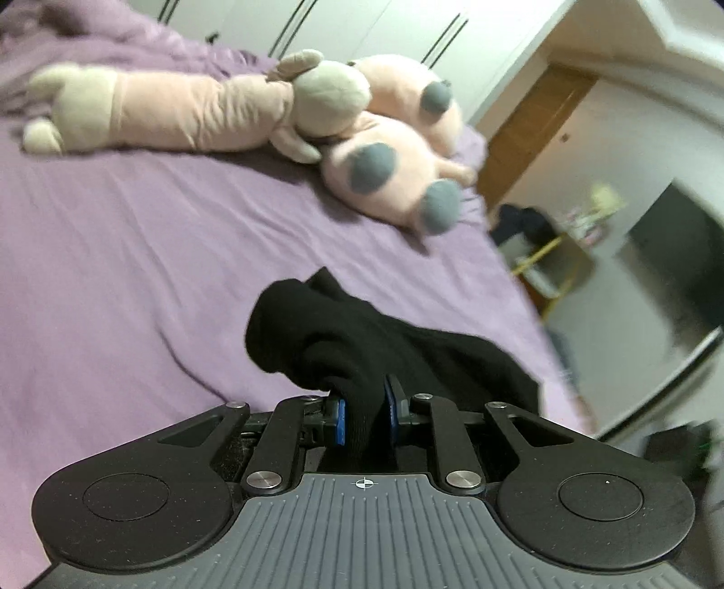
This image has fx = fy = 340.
<question>Measure how far the door at [534, 136] and the spot at [425, 214] are from each other. (in centimetres)</question>
<answer>315.0 cm</answer>
<question>Could you figure out which of the purple bed at [135, 254] and the spot at [497, 122] is farther away?</question>
<answer>the spot at [497, 122]</answer>
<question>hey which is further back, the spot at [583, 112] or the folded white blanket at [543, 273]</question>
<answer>not in the image</answer>
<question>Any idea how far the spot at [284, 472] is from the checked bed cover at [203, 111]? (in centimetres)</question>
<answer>not in frame</answer>
<question>Which one is more in the foreground, the spot at [270, 384] or the spot at [551, 157]?</question>
<answer>the spot at [270, 384]</answer>
